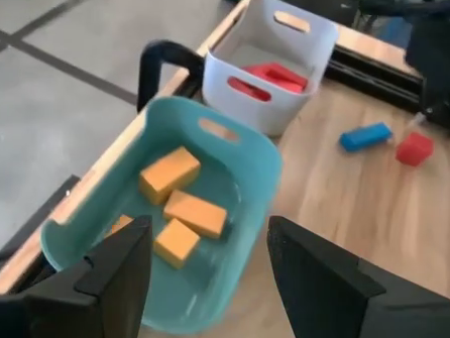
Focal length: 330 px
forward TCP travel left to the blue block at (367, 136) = 33.6 cm
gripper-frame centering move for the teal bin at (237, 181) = right by 4.6 cm, down by 7.5 cm
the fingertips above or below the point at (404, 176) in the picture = below
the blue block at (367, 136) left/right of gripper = right
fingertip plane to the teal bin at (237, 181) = 24.6 cm
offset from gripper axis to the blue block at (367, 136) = right by 23.3 cm, down by 4.5 cm
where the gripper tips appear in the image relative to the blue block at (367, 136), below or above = below
